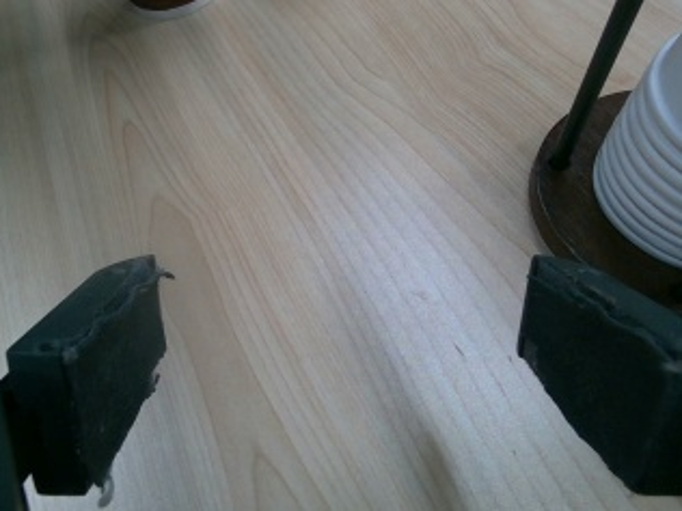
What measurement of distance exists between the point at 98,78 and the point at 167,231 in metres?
0.13

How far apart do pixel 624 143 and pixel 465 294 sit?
7.4 centimetres

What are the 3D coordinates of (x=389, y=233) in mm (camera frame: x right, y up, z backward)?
(20, 9, -199)

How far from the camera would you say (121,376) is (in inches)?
2.93

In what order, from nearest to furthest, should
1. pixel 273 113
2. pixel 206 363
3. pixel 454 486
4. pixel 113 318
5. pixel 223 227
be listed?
pixel 113 318
pixel 454 486
pixel 206 363
pixel 223 227
pixel 273 113

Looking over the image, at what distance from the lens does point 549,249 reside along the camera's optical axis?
0.19 metres

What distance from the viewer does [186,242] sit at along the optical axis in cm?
20.4

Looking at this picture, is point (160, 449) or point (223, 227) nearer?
point (160, 449)

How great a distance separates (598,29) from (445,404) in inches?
8.29

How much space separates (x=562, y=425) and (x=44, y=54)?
34.0 centimetres

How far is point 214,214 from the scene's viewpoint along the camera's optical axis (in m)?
0.21

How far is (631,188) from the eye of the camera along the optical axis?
166 mm

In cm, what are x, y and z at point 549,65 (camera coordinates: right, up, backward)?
(10.2, 9.4, -23.9)

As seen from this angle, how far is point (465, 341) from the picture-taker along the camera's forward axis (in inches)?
6.87

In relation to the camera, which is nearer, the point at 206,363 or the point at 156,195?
the point at 206,363

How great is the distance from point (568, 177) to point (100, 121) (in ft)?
0.76

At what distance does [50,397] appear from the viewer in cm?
6.1

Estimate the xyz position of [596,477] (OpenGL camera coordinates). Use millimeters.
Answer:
(79, -69, -151)

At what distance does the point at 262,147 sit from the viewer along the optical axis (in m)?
0.23

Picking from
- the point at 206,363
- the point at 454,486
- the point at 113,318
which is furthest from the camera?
the point at 206,363

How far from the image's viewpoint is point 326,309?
0.18m

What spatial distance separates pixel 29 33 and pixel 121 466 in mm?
290
